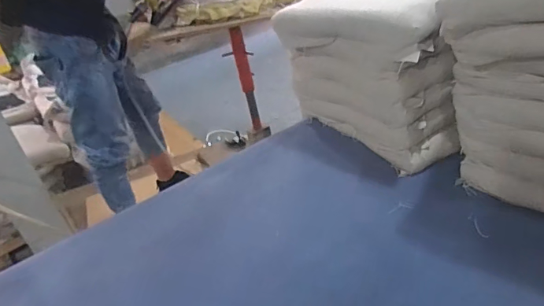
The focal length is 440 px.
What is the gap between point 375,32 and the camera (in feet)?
3.12

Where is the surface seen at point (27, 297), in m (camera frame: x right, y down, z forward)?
(-0.475, 0.287, 0.971)

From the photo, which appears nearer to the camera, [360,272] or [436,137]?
[360,272]

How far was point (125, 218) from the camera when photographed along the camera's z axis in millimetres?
1145

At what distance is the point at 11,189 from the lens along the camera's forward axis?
5.353 ft

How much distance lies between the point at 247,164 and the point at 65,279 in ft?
1.57

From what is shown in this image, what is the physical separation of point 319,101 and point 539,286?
744mm

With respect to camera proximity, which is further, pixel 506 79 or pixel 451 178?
pixel 451 178

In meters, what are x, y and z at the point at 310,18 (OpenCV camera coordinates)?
(0.097, -0.327, 1.075)

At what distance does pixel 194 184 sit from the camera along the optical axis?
119.6 cm

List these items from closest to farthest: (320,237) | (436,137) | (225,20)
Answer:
(320,237), (436,137), (225,20)

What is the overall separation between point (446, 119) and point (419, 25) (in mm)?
291

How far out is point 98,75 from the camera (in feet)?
4.81

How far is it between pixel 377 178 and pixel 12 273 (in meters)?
0.85

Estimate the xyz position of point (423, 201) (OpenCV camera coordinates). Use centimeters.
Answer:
(34.7, 11.1, 97.3)

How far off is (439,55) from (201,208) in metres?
0.67

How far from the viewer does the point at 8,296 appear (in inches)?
39.41

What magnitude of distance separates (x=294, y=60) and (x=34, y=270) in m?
0.80

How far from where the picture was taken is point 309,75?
124.0 centimetres

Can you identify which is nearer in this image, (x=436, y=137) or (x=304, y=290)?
(x=304, y=290)

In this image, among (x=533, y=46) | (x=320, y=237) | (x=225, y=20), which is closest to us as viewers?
(x=533, y=46)

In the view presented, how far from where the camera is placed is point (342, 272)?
849 mm

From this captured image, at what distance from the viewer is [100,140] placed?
60.71 inches
